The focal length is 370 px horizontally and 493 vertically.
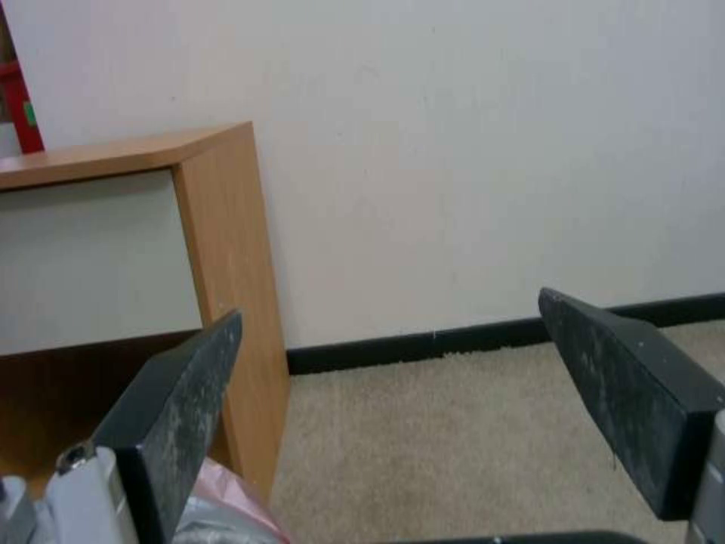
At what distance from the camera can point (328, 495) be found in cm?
63.1

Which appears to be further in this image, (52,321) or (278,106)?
(278,106)

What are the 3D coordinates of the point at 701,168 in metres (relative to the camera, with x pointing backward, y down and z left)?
(-0.806, -0.168, -0.750)

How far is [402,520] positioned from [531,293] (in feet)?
1.689

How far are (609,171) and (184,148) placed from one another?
32.90 inches

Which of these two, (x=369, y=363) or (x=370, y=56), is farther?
(x=369, y=363)

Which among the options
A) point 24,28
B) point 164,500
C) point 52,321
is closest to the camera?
point 164,500

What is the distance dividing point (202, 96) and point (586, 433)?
2.888 feet

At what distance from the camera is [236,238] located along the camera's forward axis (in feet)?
1.850

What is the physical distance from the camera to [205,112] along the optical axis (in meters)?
0.727

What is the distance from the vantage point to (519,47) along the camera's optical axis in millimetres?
719

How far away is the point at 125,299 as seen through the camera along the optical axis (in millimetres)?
451

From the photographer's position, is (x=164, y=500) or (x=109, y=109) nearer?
(x=164, y=500)

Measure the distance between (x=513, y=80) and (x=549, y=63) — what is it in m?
0.074

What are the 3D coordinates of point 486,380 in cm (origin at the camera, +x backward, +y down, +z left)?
(-83.4, 18.6, -28.3)

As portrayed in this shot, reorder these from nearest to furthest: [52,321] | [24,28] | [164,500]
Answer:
[164,500] < [52,321] < [24,28]

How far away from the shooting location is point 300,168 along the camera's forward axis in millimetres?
769

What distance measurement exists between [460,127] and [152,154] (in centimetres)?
57.9

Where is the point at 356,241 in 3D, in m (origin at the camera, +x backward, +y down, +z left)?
(-0.822, -0.049, 0.013)

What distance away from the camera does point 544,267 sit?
33.96 inches

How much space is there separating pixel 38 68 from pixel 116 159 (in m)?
0.514

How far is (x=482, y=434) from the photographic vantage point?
717 mm

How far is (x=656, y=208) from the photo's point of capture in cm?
83.0
